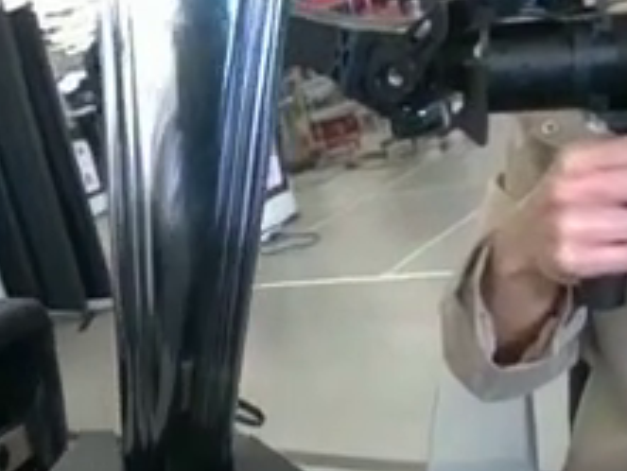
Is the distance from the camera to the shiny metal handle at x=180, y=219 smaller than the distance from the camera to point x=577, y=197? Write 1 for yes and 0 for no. 1
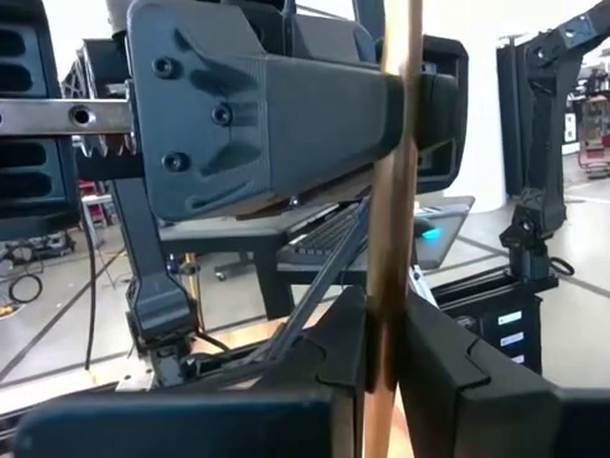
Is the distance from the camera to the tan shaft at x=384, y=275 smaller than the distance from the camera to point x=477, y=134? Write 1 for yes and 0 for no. 1
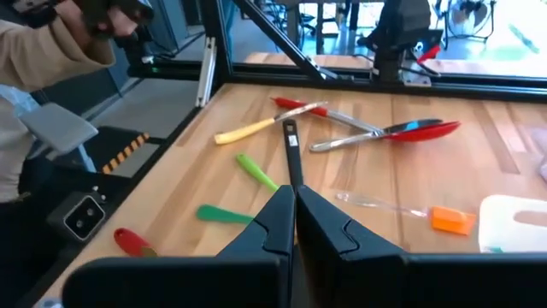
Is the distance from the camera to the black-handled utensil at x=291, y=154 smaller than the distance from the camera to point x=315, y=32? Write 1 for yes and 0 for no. 1
